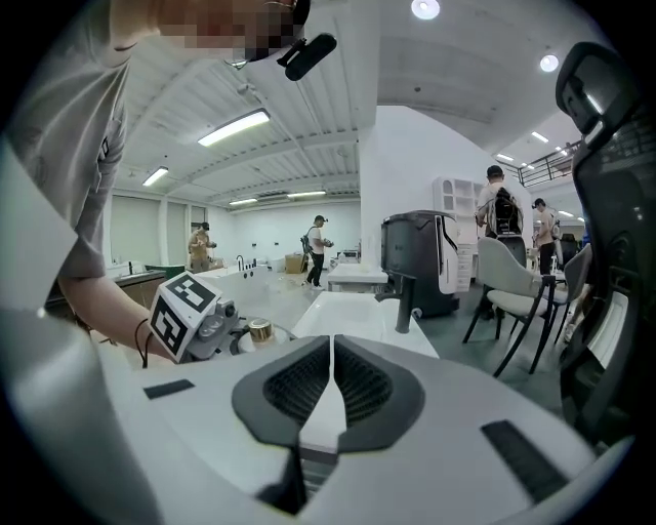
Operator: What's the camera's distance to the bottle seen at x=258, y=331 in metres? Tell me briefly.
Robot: Around 0.17 meters.
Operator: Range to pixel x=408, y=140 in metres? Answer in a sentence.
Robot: That's 2.25 meters.
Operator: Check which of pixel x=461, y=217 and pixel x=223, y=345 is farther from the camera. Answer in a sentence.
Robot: Pixel x=461, y=217 sits farther back.
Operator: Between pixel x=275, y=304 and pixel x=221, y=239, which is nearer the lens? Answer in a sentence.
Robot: Pixel x=275, y=304 is nearer.
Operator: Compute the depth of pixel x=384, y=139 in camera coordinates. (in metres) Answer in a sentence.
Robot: It's about 2.29 meters away.
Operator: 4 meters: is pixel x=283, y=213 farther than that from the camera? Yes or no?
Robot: Yes.
